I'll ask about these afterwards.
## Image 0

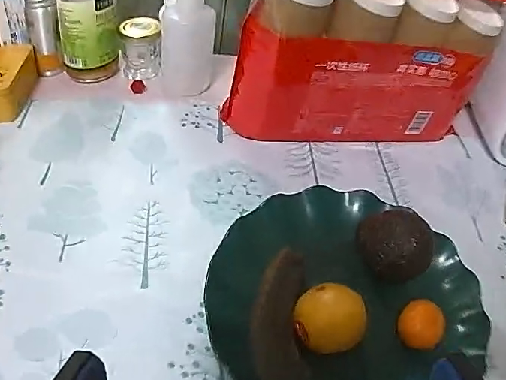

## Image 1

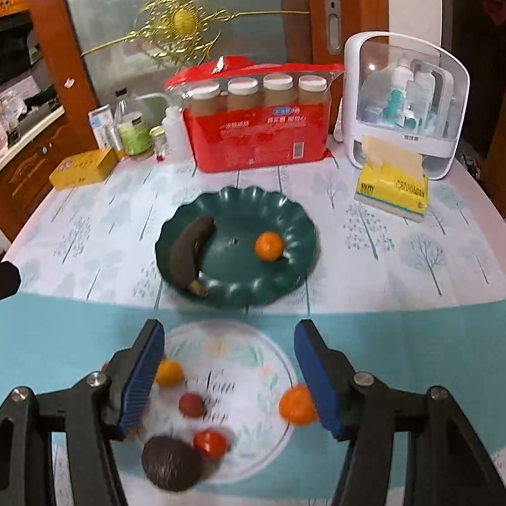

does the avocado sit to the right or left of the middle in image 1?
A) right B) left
B
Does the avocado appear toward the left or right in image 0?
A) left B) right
B
